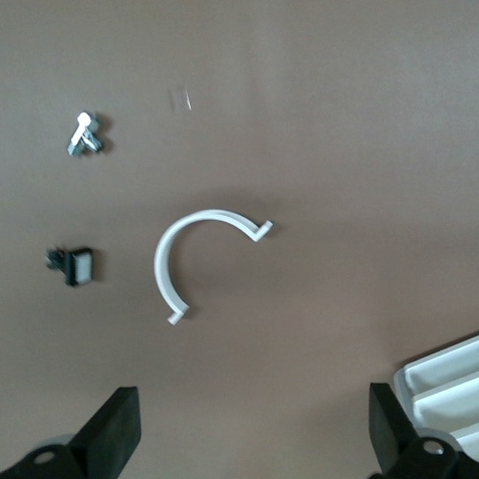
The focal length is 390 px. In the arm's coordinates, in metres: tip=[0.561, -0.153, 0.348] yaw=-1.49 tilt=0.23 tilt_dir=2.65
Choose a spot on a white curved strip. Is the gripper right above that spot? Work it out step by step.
White curved strip: pixel (239, 221)
Where the gripper would land: (307, 219)
Offset right in the picture ≈ -0.083 m
Offset up in the picture ≈ 0.001 m
Picture right, in the arm's axes = (cos(yaw), sin(yaw)) = (cos(-1.49), sin(-1.49)) = (0.081, -0.997)
Picture up, in the arm's axes = (-sin(yaw), cos(yaw)) = (0.997, 0.081)
Move = offset right · picture right + offset up · picture up = -0.083 · (0.081, -0.997) + 0.001 · (0.997, 0.081) = (-0.006, 0.083) m
Goal = tip + move = (0.561, -0.153) + (-0.006, 0.083) = (0.555, -0.070) m
Distance to move = √((-0.006)² + 0.083²) = 0.083 m
Lined up (within 0.02 m)? 0.083 ≥ 0.02, so no
